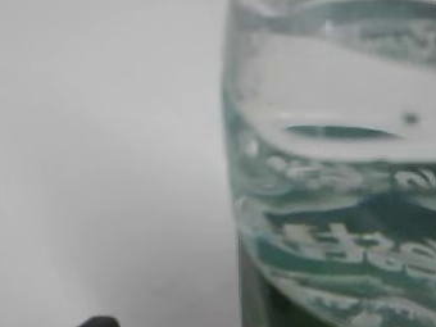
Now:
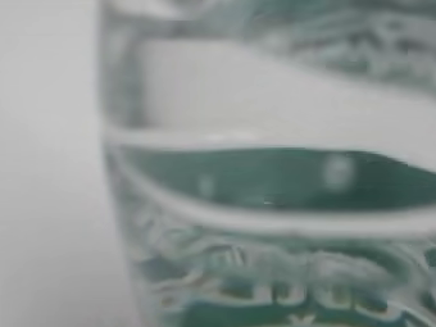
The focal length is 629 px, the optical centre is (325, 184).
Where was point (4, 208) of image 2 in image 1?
[62, 192]
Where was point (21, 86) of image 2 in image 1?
[69, 85]
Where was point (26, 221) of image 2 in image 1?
[82, 202]
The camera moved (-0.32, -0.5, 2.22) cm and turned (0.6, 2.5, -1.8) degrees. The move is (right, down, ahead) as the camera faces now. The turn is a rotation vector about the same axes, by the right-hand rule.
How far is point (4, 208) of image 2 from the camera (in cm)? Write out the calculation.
In image 1: (62, 192)
Lens distortion: small
Without the rotation = (62, 192) rotated by (-0.6, -2.5, 1.8) degrees = (29, 190)
Parallax in x = 29 - 4 = 25 px
Pixels from centre = 29 - 325 = -296 px
Depth = (focal length * move right - pixels from centre * move ahead) / parallax = (629 * (-0.32) - (-296) * 2.22) / 25 = (-201.28 - (-657.12)) / 25 = 455.84 / 25 = 18.2 cm
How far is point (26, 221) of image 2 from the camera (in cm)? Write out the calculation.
In image 1: (82, 202)
Lens distortion: small
Without the rotation = (82, 202) rotated by (-0.6, -2.5, 1.8) degrees = (49, 201)
Parallax in x = 49 - 26 = 23 px
Pixels from centre = 49 - 325 = -276 px
Depth = (focal length * move right - pixels from centre * move ahead) / parallax = (629 * (-0.32) - (-276) * 2.22) / 23 = (-201.28 - (-612.72)) / 23 = 411.44 / 23 = 17.9 cm
